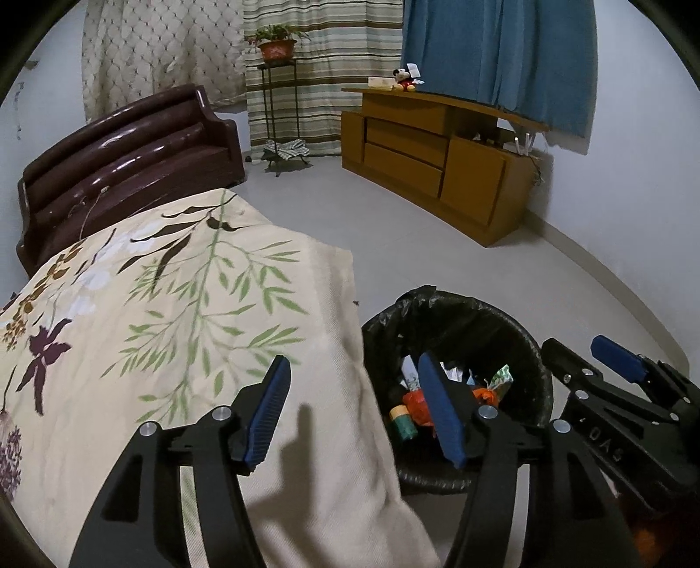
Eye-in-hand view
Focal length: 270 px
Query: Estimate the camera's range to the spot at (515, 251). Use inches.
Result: 49.4 in.
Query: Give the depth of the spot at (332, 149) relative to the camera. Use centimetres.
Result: 218.3 cm.
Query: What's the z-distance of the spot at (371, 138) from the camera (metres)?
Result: 1.570 m.
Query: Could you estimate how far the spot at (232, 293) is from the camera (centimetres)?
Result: 19.4 cm.
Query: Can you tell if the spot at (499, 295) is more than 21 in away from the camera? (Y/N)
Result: Y.
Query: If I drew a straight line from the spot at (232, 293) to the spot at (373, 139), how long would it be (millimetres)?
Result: 1707 mm.
